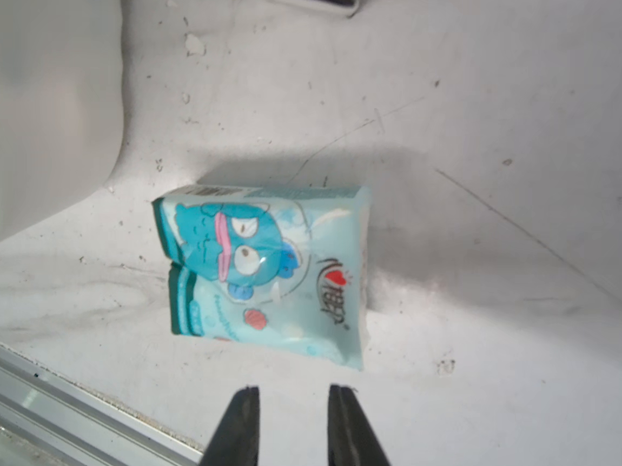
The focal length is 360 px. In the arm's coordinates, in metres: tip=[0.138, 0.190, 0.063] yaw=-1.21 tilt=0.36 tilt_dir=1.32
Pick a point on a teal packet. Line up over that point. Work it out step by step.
Teal packet: at (265, 270)
Going straight down, the gripper lands at: (317, 356)
Gap right in the picture ~ -0.016 m
Gap up in the picture ~ 0.025 m
Picture right, in the arm's axes = (cos(yaw), sin(yaw)) = (cos(-1.21), sin(-1.21)) = (0.353, -0.936)
Picture up, in the arm's axes = (-sin(yaw), cos(yaw)) = (0.936, 0.353)
Move = gap right * picture right + gap up * picture up = -0.016 * (0.353, -0.936) + 0.025 * (0.936, 0.353) = (0.018, 0.024) m
Goal = tip + move = (0.138, 0.190) + (0.018, 0.024) = (0.156, 0.214) m
Distance to move = sqrt(0.018**2 + 0.024**2) = 0.030 m
Lined up before the move (within 0.02 m)? 0.030 >= 0.02, so no
